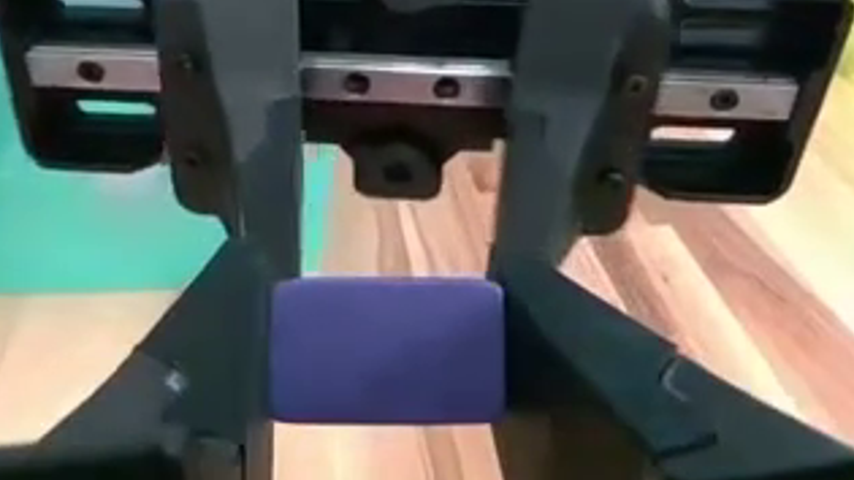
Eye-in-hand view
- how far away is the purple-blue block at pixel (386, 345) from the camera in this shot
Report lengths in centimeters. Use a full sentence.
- Looking through the camera, the purple-blue block at pixel (386, 345) is about 8.8 centimeters away.
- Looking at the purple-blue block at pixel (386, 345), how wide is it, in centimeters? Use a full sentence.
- The span of the purple-blue block at pixel (386, 345) from edge to edge is 1.4 centimeters.
